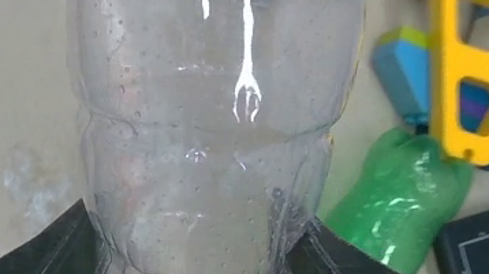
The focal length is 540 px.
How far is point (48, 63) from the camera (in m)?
0.34
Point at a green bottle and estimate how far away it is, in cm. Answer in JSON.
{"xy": [409, 191], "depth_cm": 30.7}
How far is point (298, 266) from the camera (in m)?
0.10
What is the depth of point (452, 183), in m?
0.30
